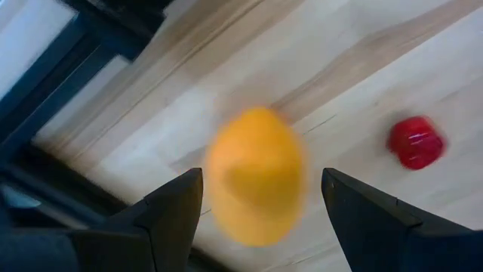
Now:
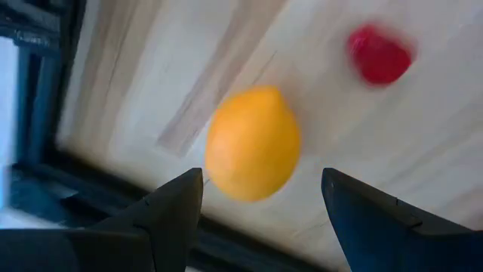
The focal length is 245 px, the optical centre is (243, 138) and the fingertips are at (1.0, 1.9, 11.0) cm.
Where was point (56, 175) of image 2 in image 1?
[21, 178]
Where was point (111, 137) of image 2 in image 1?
[113, 151]
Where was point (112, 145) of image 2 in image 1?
[111, 158]
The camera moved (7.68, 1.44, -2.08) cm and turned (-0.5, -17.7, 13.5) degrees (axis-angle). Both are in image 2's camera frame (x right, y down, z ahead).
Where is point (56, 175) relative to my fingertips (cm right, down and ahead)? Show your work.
In image 1: (21, 178)
Lens distortion: small
Without the rotation = (21, 178) rotated by (0.5, 17.7, -13.5) degrees = (143, 202)
Shift in x = 143 - 56 = 87 px
Pixels from centre = 143 - 243 = -100 px
Depth = (focal length * move right - pixels from centre * move ahead) / shift = (245 * 7.68 - (-100) * (-2.08)) / 87 = (1881.6 - 208) / 87 = 1673.6 / 87 = 19.2 cm
Right of the camera ~ -14.8 cm
Down from the camera ~ 3.0 cm
Offset = (right, down, depth) - fingertips = (-14.8, 3.0, 19.2) - (1.0, 1.9, 11.0) = (-15.8, 1.1, 8.2) cm
Between the fingers? no
